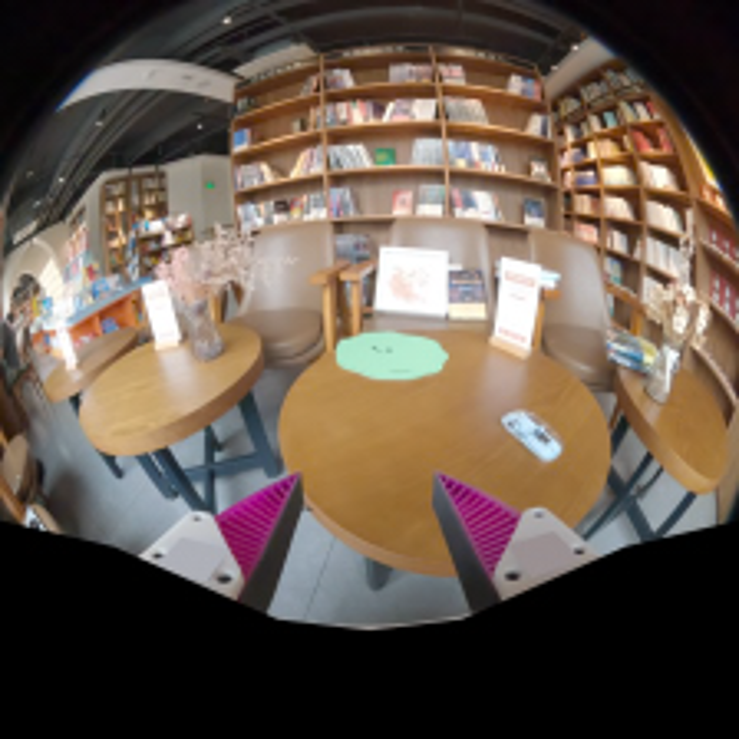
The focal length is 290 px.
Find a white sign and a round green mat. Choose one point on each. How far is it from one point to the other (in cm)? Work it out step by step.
White sign: pixel (414, 285), depth ≈ 116.5 cm
Round green mat: pixel (390, 354), depth ≈ 64.2 cm
Gap across the image ≈ 34.5 cm
Depth gap = 116.5 - 64.2 = 52.3 cm
Straight-line distance = sqrt(gap across the image^2 + depth gap^2) = sqrt(34.5^2 + 52.3^2) = 62.7 cm
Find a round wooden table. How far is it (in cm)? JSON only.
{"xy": [397, 447], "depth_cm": 39.8}
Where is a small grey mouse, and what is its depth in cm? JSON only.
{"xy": [532, 433], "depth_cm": 37.8}
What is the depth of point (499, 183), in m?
1.762
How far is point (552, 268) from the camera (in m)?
1.046
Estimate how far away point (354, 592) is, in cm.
61.8
